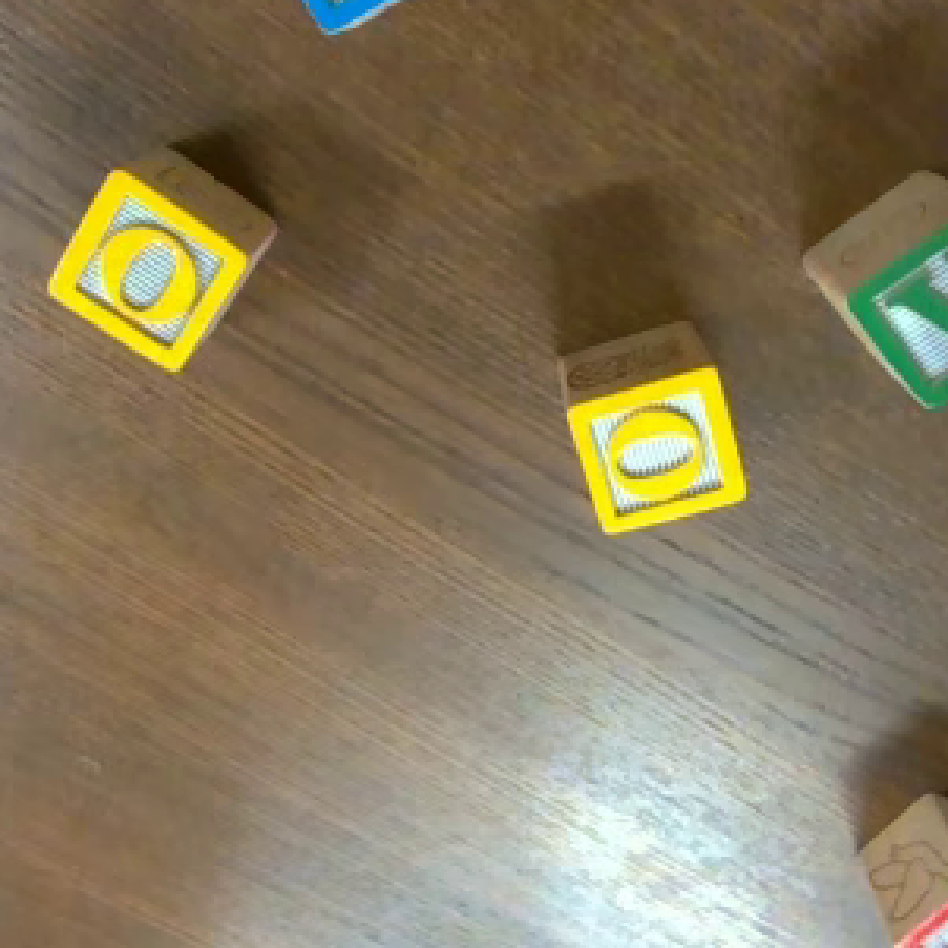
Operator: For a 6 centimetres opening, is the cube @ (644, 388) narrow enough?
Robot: Yes.
